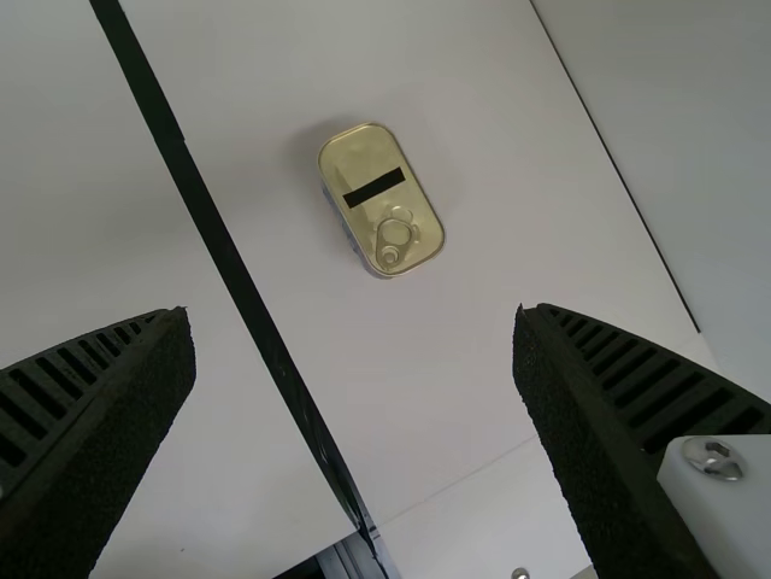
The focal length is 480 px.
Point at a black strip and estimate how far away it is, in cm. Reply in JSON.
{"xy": [392, 177], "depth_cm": 31.3}
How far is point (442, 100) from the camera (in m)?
0.373
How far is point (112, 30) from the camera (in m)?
0.342
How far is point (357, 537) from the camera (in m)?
0.335
